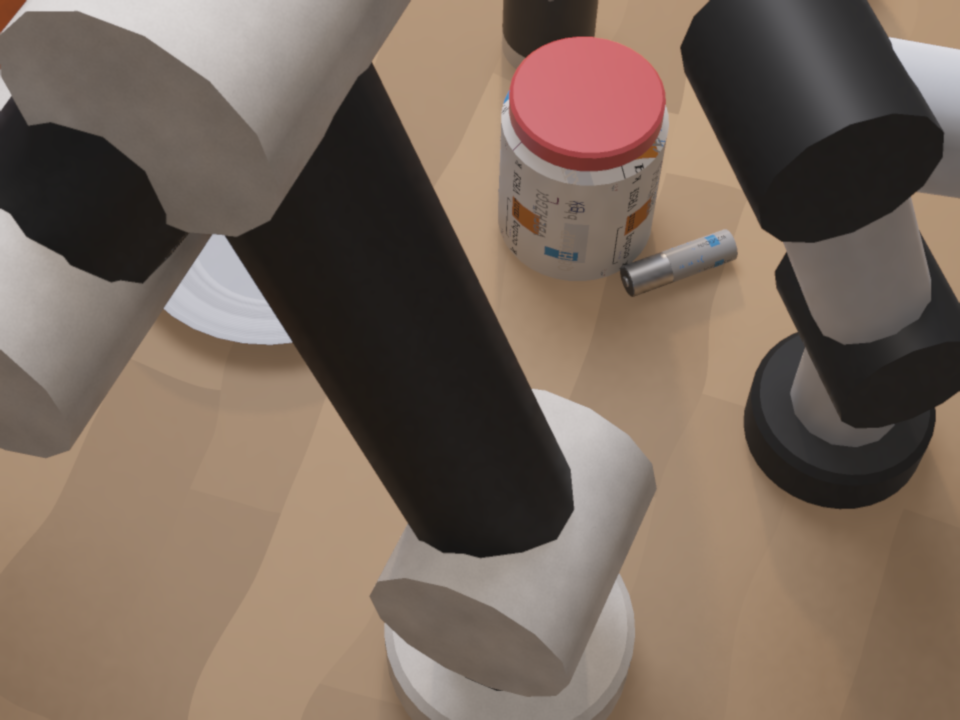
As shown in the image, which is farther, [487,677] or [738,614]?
[738,614]

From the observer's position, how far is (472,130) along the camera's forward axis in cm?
100.0

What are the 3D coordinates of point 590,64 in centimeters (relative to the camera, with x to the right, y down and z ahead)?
(5.8, -15.4, 87.9)

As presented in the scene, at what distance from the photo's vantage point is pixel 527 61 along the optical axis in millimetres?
879

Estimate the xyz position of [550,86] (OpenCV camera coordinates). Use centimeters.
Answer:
(3.7, -14.2, 87.1)

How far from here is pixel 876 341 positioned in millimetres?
759

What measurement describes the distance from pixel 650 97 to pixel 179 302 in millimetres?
277

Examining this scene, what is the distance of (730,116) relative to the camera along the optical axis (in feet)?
2.023

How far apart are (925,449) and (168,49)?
0.530 metres

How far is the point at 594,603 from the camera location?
2.285ft

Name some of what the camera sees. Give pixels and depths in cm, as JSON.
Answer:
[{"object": "jar", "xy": [581, 158], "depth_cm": 85.0}]

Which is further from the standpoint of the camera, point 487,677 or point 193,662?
point 193,662

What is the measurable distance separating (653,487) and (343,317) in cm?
22.2

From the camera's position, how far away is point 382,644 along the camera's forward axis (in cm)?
83.2

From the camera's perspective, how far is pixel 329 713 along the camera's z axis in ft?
2.667

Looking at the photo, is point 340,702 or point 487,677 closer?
point 487,677

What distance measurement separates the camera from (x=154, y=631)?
0.834m

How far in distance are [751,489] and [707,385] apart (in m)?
0.066
